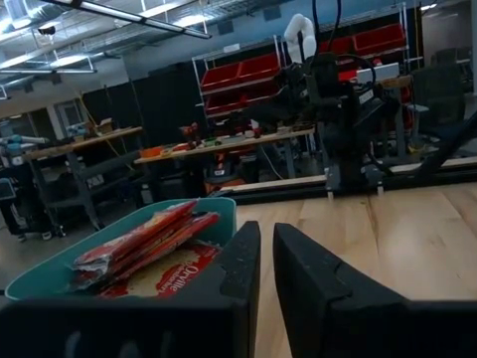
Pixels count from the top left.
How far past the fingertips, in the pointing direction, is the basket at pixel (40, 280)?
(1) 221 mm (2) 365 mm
1
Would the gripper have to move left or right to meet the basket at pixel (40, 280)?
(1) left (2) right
1
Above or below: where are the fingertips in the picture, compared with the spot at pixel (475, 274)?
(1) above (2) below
1
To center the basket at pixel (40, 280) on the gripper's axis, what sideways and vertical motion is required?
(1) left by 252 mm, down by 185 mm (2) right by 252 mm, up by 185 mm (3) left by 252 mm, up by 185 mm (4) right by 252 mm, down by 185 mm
1
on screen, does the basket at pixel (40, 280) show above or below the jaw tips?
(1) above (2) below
2
